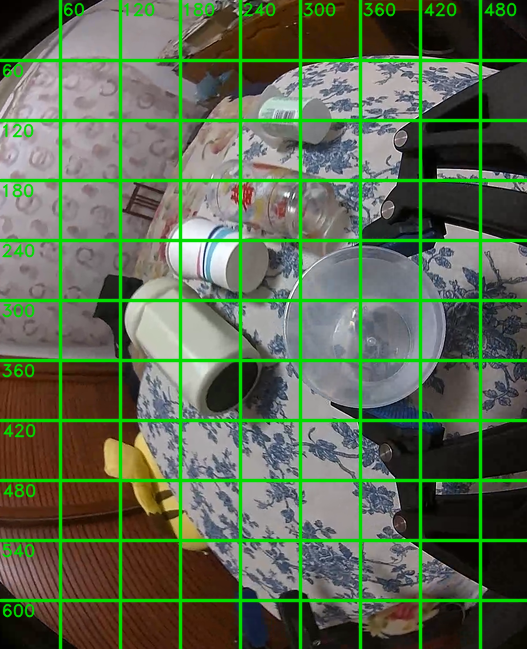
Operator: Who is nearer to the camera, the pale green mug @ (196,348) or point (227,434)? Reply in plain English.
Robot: Comparing the pale green mug @ (196,348) and point (227,434), the smaller distance from the camera belongs to the pale green mug @ (196,348).
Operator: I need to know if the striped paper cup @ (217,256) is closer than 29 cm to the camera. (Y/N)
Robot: Y
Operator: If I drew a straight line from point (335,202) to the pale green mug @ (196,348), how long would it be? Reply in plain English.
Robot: Measured point to point, point (335,202) and the pale green mug @ (196,348) are 15.7 cm apart.
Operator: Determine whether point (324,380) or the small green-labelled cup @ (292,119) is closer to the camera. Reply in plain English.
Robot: Of point (324,380) and the small green-labelled cup @ (292,119), the camera is closer to point (324,380).
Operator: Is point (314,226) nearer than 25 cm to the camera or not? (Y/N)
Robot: Y
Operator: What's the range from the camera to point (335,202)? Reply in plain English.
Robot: Point (335,202) lies at roughly 18.1 cm from the camera.
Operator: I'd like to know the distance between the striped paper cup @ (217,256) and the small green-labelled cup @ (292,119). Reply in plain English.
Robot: The distance from the striped paper cup @ (217,256) to the small green-labelled cup @ (292,119) is 14.6 cm.
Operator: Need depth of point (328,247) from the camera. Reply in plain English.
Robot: The camera sees point (328,247) at a depth of 18.9 cm.
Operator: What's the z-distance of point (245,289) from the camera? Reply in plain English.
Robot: Seen from the camera, point (245,289) lies at a depth of 22.3 cm.
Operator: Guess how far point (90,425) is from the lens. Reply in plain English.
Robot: From where the picture was taken, point (90,425) is about 80.8 cm away.
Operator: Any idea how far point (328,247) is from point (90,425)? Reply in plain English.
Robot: Measured point to point, point (328,247) and point (90,425) are 108.6 cm apart.
